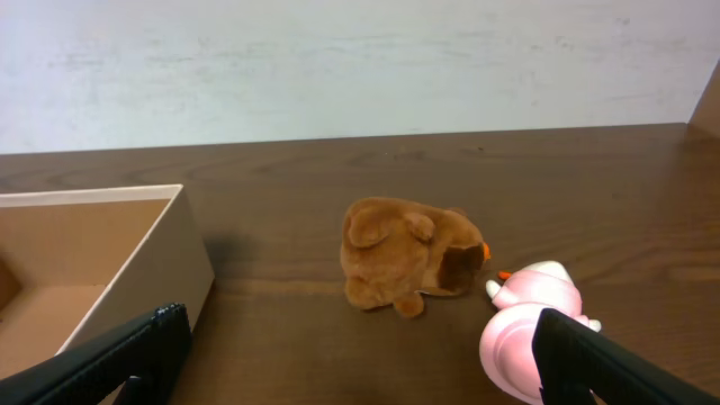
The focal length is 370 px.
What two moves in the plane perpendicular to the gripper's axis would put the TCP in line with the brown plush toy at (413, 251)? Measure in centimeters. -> 4.1 right, 7.7 down
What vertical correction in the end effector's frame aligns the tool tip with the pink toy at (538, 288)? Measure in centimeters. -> 9.1 down
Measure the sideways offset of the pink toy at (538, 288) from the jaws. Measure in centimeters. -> 12.7 right
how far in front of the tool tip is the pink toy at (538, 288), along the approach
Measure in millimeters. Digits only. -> 136
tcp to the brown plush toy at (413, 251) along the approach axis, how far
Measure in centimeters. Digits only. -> 16.2
